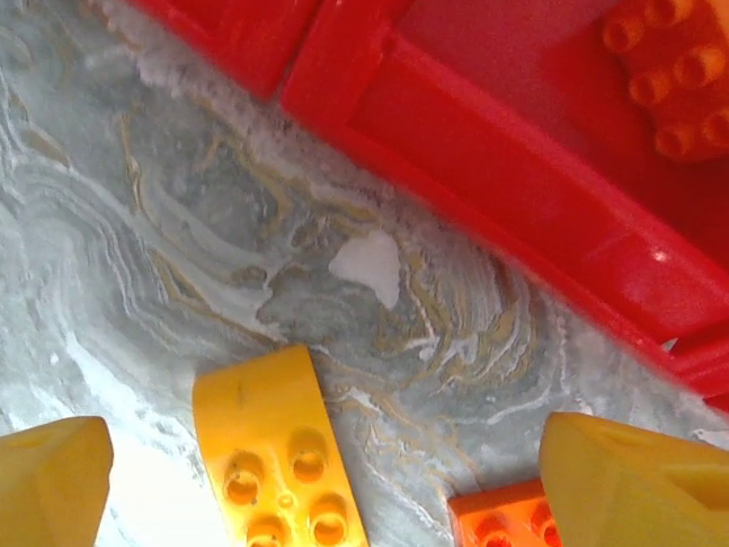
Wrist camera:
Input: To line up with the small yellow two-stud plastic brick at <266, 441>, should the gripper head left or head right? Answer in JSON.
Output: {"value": "left"}
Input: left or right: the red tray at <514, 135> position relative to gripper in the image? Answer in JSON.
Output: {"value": "right"}
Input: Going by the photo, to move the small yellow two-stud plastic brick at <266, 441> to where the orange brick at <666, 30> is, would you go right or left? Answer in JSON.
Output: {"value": "right"}
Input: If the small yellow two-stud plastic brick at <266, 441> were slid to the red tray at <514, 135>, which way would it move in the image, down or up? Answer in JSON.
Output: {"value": "up"}
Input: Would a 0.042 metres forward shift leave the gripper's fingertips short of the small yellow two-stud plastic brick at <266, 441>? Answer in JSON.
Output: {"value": false}
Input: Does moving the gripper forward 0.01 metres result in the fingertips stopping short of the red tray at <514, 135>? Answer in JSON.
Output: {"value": true}
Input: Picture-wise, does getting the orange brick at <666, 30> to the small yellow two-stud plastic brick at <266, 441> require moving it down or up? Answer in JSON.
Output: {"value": "down"}
